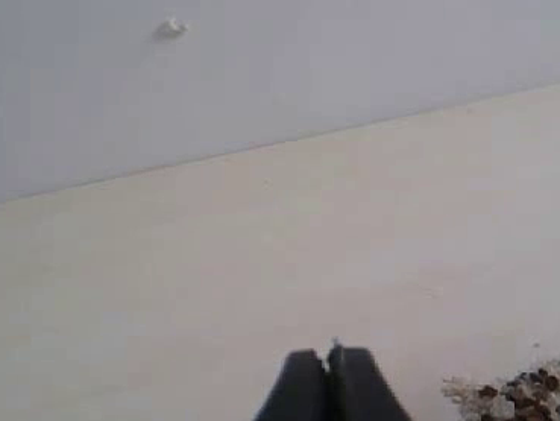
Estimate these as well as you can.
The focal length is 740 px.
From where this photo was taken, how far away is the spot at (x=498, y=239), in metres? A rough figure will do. roughly 0.54 m
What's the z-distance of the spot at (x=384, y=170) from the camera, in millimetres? roughly 647 mm
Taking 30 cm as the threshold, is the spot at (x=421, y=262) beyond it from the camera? yes
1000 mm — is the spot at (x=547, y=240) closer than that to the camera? yes
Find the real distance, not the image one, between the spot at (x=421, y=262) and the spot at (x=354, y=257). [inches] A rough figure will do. roughly 2 in
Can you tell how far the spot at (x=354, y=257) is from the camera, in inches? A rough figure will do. roughly 21 in
